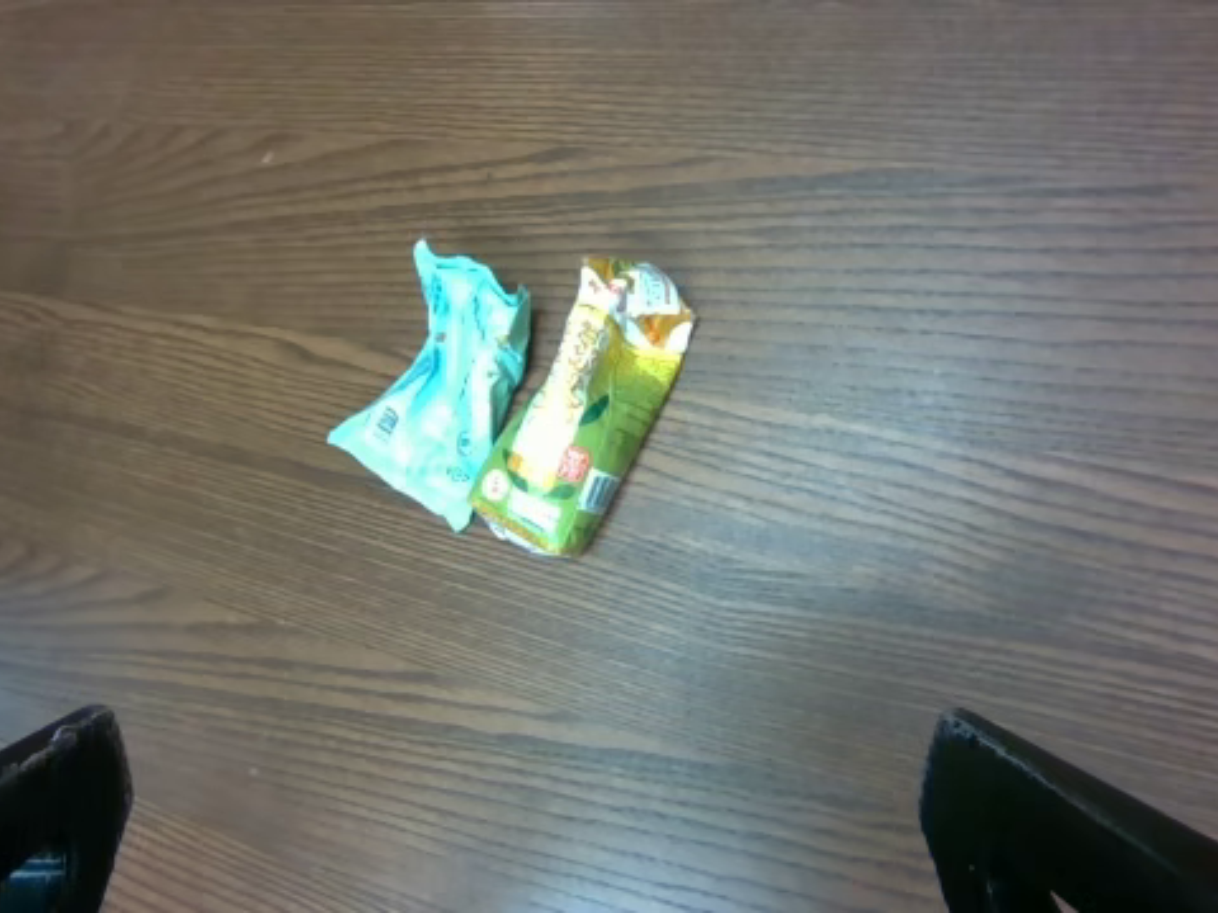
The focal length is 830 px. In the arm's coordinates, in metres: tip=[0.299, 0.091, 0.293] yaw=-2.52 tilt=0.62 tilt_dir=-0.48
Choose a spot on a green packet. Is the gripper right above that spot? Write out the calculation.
Green packet: pixel (569, 442)
Spot straight below the gripper: (725, 599)
Offset right in the picture ≈ -0.062 m
Offset up in the picture ≈ 0.070 m
Picture right, in the arm's axes = (cos(yaw), sin(yaw)) = (cos(-2.52), sin(-2.52)) = (-0.813, -0.582)
Picture up, in the arm's axes = (-sin(yaw), cos(yaw)) = (0.582, -0.813)
Move = offset right × picture right + offset up × picture up = -0.062 × (-0.813, -0.582) + 0.070 × (0.582, -0.813) = (0.091, -0.021) m
Target = tip + move = (0.299, 0.091) + (0.091, -0.021) = (0.390, 0.070) m
Length of the move = √(0.091² + (-0.021)²) = 0.093 m
Lined up (within 0.02 m)? 0.093 ≥ 0.02, so no
